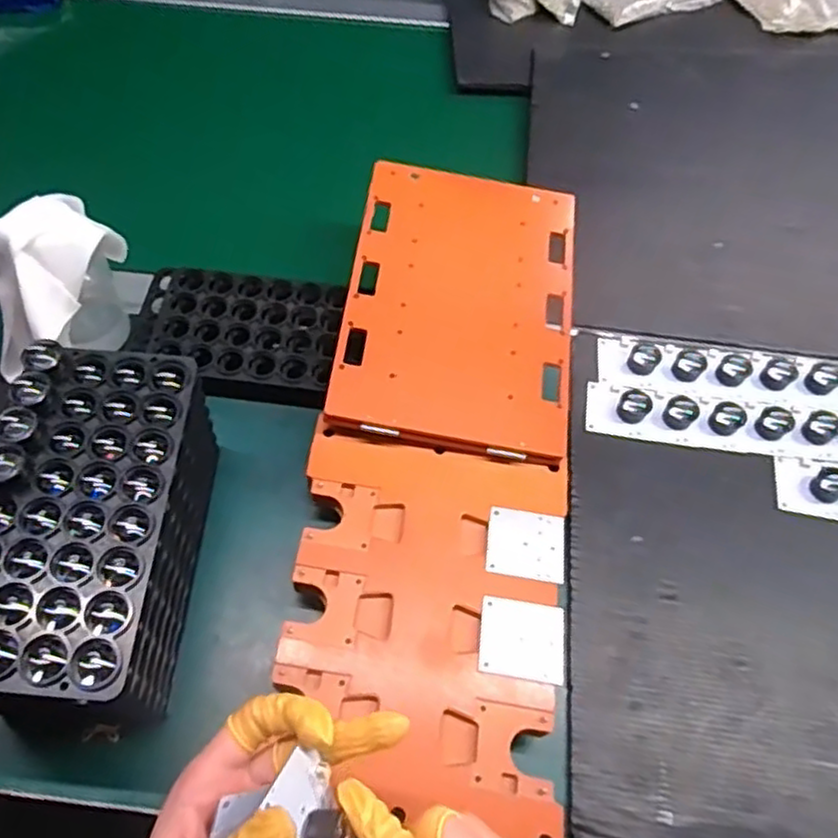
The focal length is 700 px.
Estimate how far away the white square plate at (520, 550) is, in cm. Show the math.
Endpoints: (486, 546), (565, 546)
Physical span ≈ 5.0 cm
Span in the image = 565 − 486 = 79 px
Depth = focal length × physical span / span in the image = 700 × 5.0 / 79 = 44.3 cm
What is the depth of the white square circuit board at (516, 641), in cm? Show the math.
Endpoints: (522, 601), (523, 680)
Physical span ≈ 4.6 cm
Span in the image = √((523 − 522)² + (680 − 601)²) = 79 px
Depth = focal length × physical span / span in the image = 700 × 4.6 / 79 = 40.8 cm
